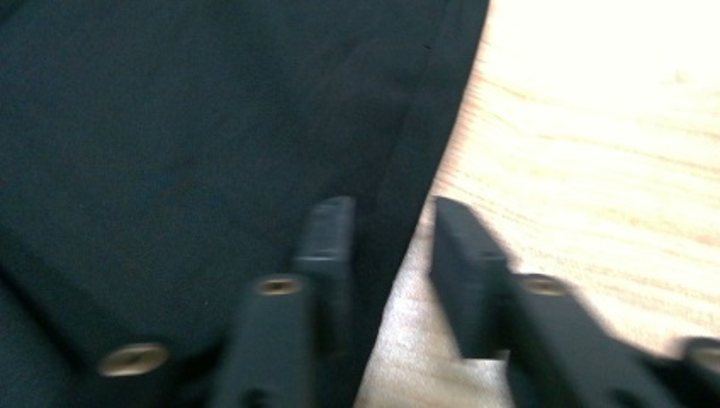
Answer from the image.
### What's the distance to pixel (82,53) from the camera position?
A) 37 millimeters
B) 145 millimeters
C) 19 millimeters
D) 73 millimeters
B

### Identify whichever of the cloth at (170,128) and pixel (556,72) lies farther from the camera.
A) pixel (556,72)
B) the cloth at (170,128)
A

### Is pixel (381,143) set back farther from the camera than pixel (326,291)?
A) No
B) Yes
B

### What's the distance from my viewpoint to pixel (116,226)?
A) 67 millimeters
B) 101 millimeters
B

### Calculate the distance from the cloth at (170,128) to pixel (501,121).
A) 168 millimeters
B) 116 millimeters
B

### Pixel (501,121) is how far from the camera?
A) 66 millimeters
B) 135 millimeters
B

### In this picture, how far from the camera is pixel (635,249)?
A) 116 millimeters
B) 64 millimeters
A

